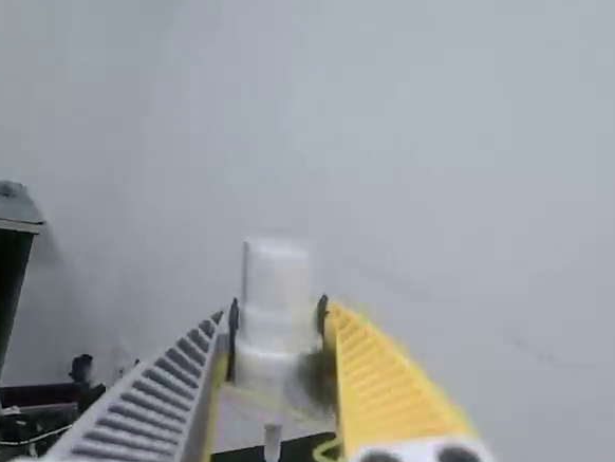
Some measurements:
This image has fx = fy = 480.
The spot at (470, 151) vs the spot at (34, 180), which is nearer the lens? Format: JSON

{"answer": "spot at (470, 151)"}

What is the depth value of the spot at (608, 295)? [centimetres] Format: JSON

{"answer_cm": 50.9}

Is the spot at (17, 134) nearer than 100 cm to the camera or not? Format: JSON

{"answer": false}

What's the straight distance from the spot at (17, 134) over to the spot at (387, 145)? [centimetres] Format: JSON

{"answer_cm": 154.5}

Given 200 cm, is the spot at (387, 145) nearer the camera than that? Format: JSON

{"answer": true}

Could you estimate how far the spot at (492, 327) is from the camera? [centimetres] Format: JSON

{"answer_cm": 60.5}

